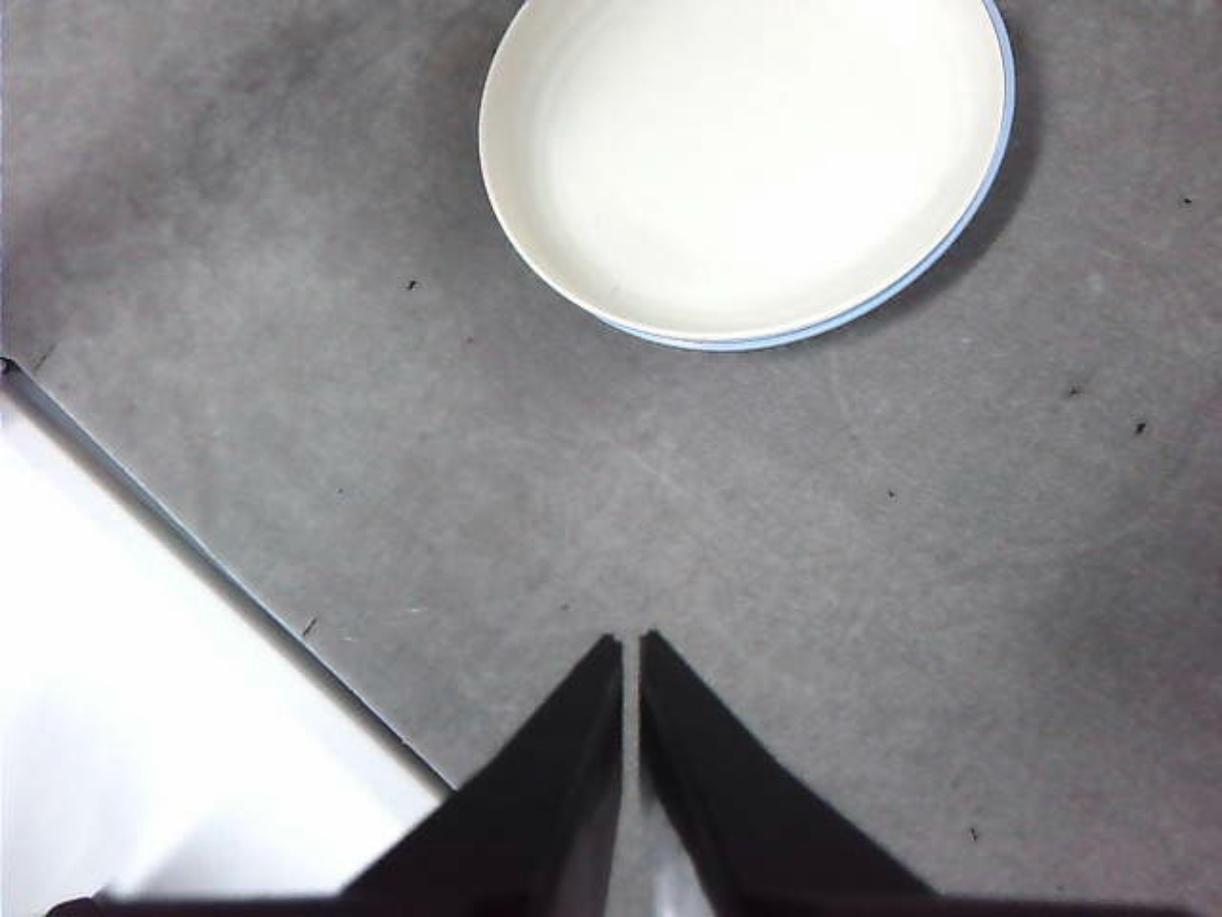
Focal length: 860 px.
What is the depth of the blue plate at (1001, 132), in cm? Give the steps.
True span: about 19.6 cm
Edges: (482, 175), (995, 175)
Apparent span = 995 - 482 = 513 px
Depth = focal length * true span / apparent span = 860 * 19.6 / 513 = 32.9 cm
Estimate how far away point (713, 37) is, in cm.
37.7
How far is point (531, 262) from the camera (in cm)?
34.1
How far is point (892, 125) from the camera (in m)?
0.342
